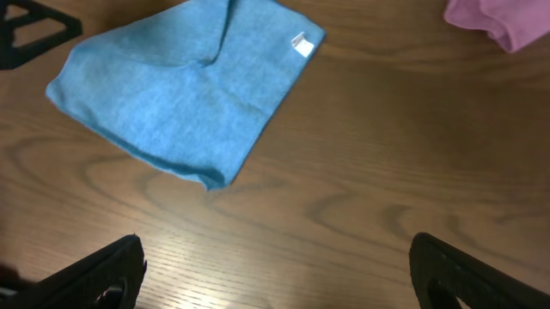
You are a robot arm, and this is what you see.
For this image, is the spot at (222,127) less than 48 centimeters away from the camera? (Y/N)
Y.
